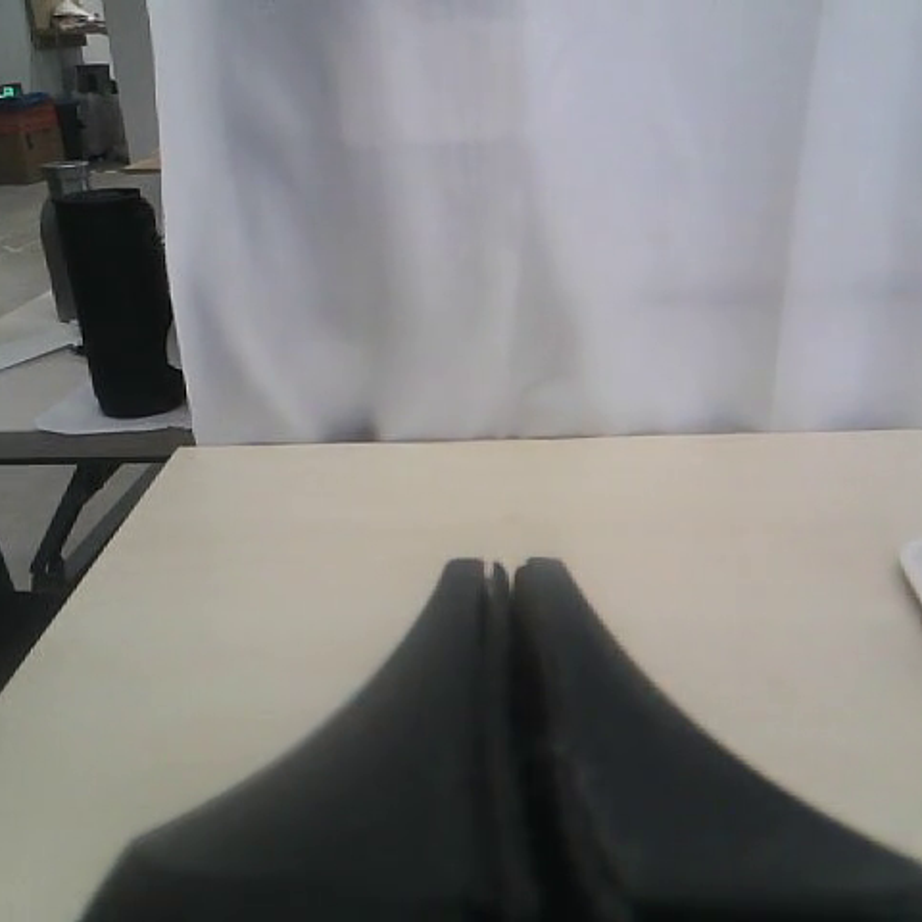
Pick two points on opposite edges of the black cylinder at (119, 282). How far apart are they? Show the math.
Real size ≈ 17.4 cm
Edge pixels: (100, 191), (148, 413)
Size in pixels = √((148 - 100)² + (413 - 191)²) = 227 px
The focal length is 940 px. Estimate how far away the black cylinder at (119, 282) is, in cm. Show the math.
Depth = focal length · real size / size in pixels = 940 · 17.4 / 227 = 72.1 cm
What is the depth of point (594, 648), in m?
0.093
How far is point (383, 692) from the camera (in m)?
0.082
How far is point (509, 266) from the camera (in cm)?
63.0
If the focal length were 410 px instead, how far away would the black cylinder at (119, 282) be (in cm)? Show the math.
Depth = focal length · real size / size in pixels = 410 · 17.4 / 227 = 31.4 cm
